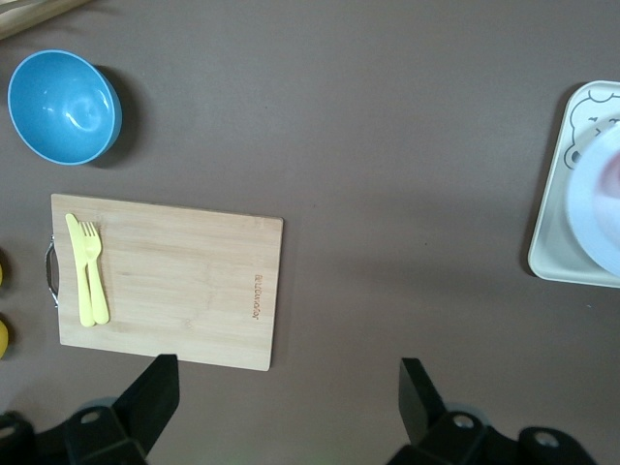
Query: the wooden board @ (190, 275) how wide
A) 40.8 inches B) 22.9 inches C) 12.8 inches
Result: C
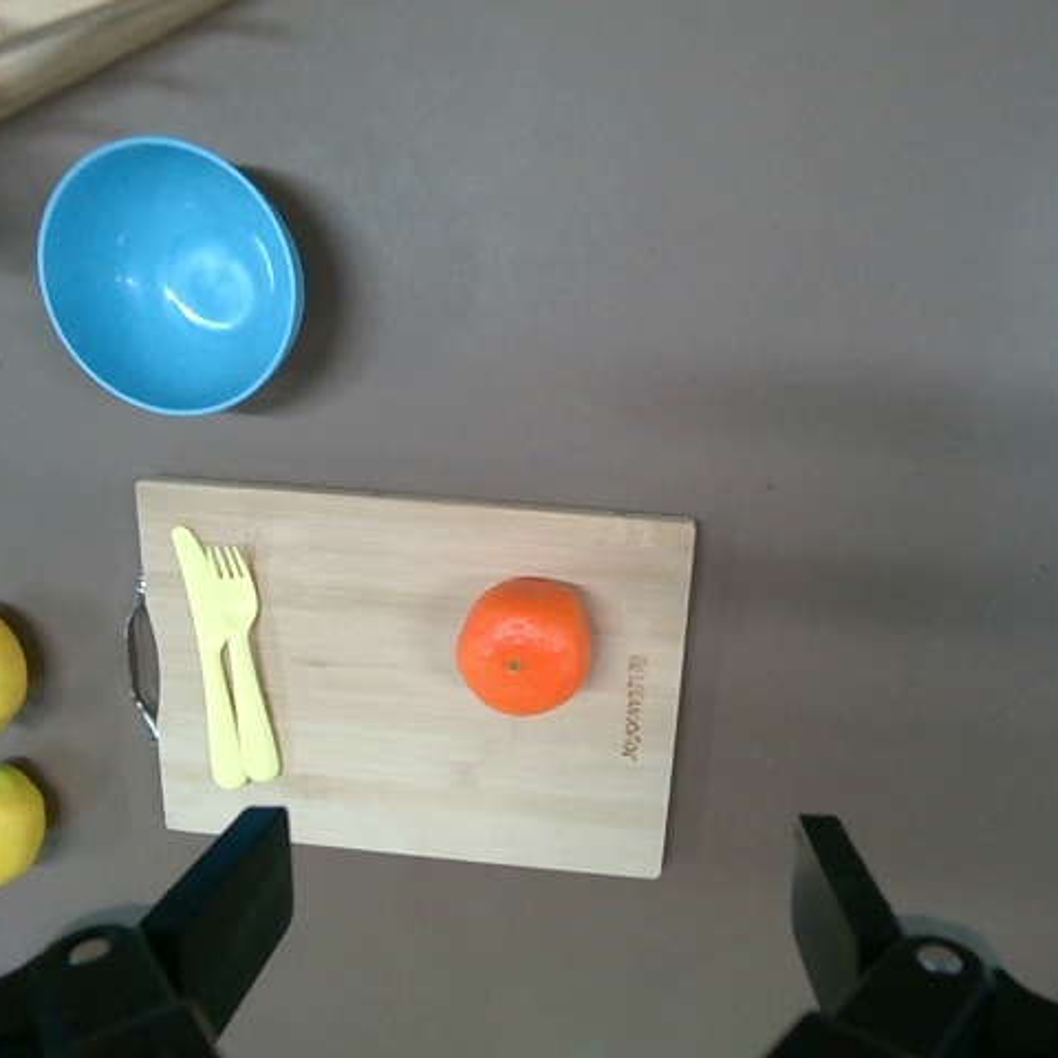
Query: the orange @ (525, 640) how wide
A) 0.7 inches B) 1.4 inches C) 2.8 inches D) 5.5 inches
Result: C
